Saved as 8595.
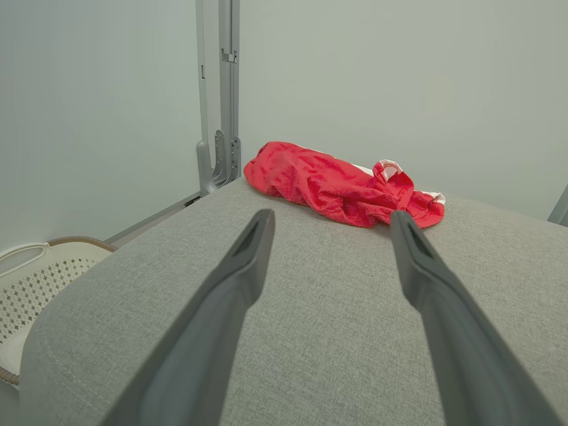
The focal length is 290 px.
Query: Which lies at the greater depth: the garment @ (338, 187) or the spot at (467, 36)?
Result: spot at (467, 36)
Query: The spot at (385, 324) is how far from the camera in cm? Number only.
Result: 24.5
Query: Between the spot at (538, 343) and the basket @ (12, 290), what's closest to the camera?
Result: spot at (538, 343)
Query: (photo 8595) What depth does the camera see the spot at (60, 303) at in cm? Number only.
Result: 28.8
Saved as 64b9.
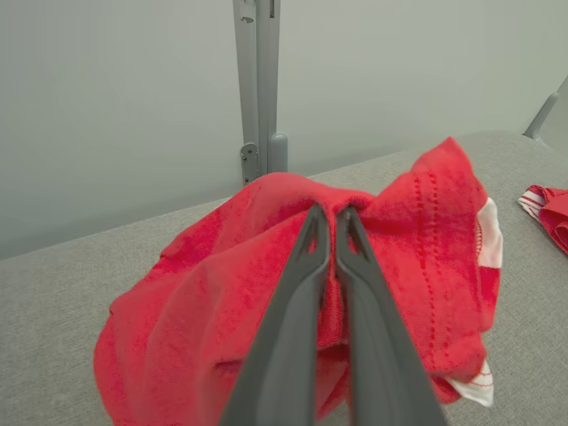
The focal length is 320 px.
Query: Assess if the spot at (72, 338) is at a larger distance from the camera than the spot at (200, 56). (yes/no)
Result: No
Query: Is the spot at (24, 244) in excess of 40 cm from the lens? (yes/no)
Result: Yes
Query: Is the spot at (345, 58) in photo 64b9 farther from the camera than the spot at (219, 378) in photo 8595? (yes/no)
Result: Yes
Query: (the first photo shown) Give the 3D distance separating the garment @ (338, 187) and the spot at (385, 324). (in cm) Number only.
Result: 18.0
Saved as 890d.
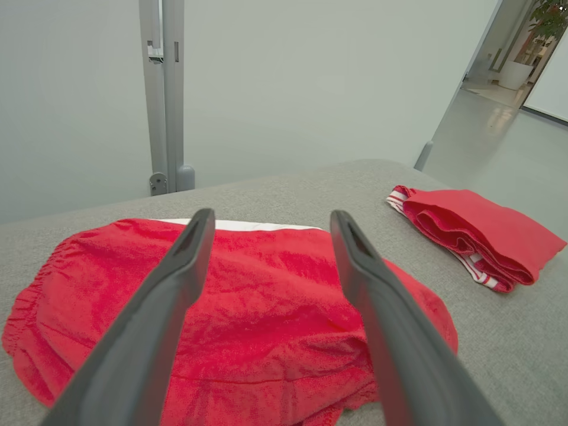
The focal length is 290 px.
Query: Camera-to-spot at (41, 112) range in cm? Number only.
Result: 43.7
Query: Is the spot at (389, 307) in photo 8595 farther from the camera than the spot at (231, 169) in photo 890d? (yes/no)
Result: No
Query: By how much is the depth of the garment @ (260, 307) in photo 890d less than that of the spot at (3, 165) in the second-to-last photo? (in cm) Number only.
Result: 32.2
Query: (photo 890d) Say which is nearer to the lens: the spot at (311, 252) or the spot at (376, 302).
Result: spot at (376, 302)
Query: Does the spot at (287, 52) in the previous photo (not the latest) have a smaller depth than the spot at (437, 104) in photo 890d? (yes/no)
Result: Yes
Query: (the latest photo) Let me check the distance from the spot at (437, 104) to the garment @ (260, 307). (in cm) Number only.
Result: 117.0
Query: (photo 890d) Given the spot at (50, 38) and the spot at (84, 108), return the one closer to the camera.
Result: spot at (50, 38)
